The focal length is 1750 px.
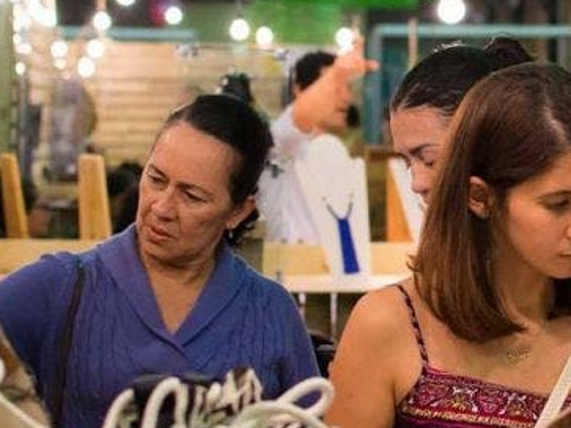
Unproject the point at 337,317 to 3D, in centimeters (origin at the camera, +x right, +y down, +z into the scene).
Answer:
(18, 35, 601)

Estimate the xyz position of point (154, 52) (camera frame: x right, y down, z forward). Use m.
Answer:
(-1.03, -1.28, 14.04)

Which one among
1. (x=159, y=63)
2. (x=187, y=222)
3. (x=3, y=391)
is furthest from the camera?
(x=159, y=63)

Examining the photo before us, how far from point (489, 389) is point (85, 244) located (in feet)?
15.4

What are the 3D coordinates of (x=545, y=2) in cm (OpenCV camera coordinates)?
(438, -358, 2941)

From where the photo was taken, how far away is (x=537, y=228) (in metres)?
2.00

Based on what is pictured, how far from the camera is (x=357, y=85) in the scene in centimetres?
1824

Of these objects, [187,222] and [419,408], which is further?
[187,222]

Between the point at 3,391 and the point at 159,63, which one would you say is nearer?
the point at 3,391

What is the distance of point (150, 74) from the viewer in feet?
46.5

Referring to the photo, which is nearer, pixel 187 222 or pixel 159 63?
pixel 187 222

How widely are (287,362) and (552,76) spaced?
0.74 m

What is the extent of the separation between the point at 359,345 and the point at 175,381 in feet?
3.15

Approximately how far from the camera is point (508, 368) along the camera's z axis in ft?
6.91

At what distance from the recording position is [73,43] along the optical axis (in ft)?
48.4

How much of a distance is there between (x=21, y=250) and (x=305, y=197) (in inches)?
60.6

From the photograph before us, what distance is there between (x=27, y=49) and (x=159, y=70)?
1.04 metres

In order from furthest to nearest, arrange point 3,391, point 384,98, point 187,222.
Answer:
point 384,98 > point 187,222 > point 3,391

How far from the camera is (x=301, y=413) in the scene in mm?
1209

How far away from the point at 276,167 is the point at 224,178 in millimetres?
3628

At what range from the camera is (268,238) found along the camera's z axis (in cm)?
627

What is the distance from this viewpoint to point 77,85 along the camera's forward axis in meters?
13.5

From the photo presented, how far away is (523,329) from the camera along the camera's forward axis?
6.98 ft
